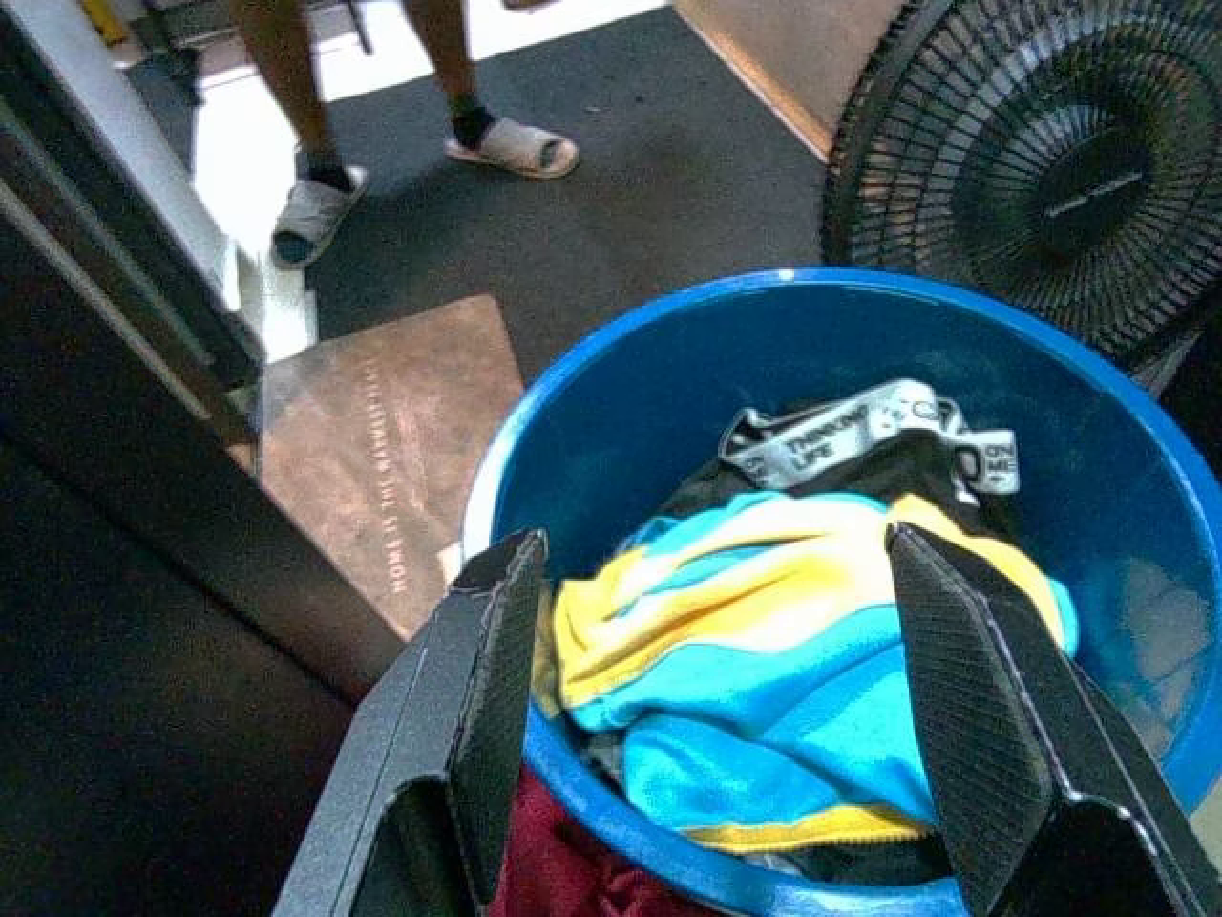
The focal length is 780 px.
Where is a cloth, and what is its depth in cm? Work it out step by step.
Pixel: (736, 640)
Endpoints: (803, 497), (833, 841)
Span in pixels = sqrt((833 - 803)^2 + (841 - 497)^2) = 345 px
True span ≈ 15.2 cm
Depth = focal length * true span / span in pixels = 780 * 15.2 / 345 = 34.4 cm
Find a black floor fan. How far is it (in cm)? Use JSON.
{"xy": [1028, 148], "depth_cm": 47.4}
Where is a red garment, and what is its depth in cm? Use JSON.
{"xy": [558, 874], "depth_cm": 44.6}
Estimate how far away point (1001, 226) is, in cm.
49.8
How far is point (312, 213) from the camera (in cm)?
128.8
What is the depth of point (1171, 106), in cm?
48.1
